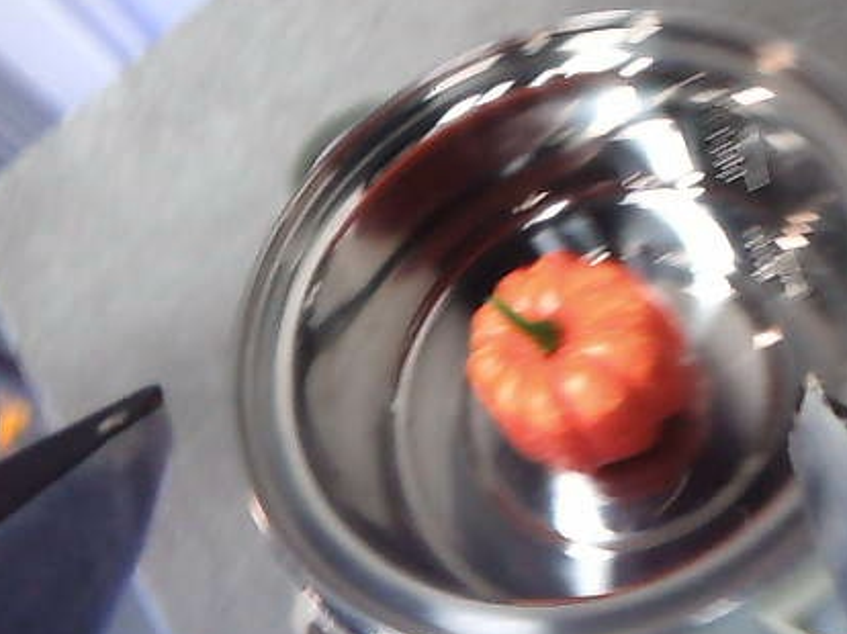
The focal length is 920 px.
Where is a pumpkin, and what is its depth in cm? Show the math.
Location: (580, 360)
Edge pixels: (498, 283), (658, 443)
Size in pixels = √((658 − 498)² + (443 − 283)²) = 226 px
Real size ≈ 8.1 cm
Depth = focal length × real size / size in pixels = 920 × 8.1 / 226 = 33.0 cm
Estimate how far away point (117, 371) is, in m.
0.554
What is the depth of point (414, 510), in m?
0.353
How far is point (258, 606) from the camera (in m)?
0.430
